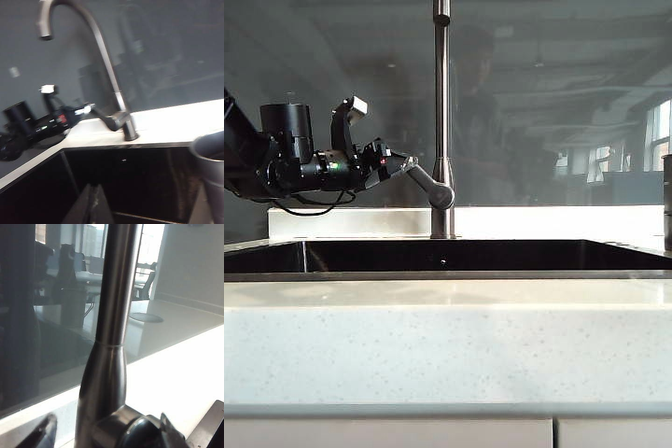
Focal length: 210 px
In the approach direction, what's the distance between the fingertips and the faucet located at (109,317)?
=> 2.4 centimeters
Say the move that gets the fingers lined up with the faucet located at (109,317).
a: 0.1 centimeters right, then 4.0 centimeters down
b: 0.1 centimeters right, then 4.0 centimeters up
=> b: 0.1 centimeters right, then 4.0 centimeters up
